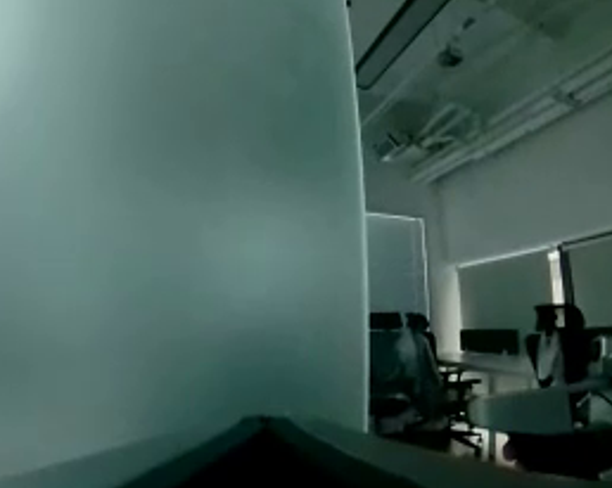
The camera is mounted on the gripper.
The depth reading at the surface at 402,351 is 2.89 metres.
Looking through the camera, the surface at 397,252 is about 3.85 metres away.
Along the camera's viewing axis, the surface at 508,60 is 2.87 metres out.
